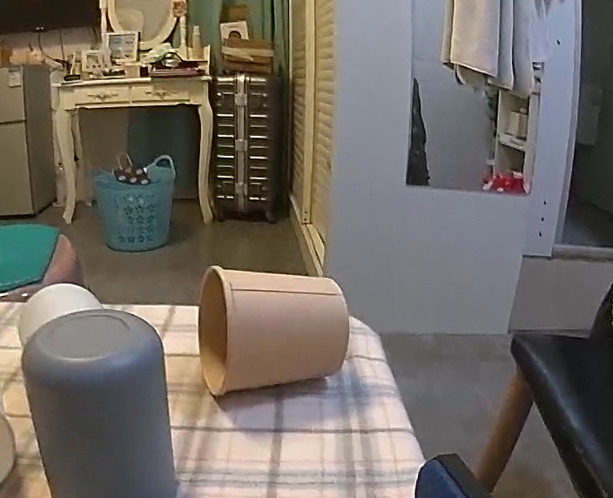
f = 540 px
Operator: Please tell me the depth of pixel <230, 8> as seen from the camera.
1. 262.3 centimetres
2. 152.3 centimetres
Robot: 1
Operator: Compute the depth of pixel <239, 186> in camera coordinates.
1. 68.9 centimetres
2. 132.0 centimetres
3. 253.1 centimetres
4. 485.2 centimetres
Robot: 3
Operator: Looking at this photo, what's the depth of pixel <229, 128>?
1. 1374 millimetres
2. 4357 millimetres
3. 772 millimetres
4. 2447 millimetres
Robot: 4
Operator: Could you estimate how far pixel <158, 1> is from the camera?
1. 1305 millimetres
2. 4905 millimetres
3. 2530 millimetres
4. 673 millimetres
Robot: 3
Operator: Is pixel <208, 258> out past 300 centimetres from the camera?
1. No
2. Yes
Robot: 1
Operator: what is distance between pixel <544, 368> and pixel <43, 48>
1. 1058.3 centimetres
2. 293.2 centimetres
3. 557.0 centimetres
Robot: 2
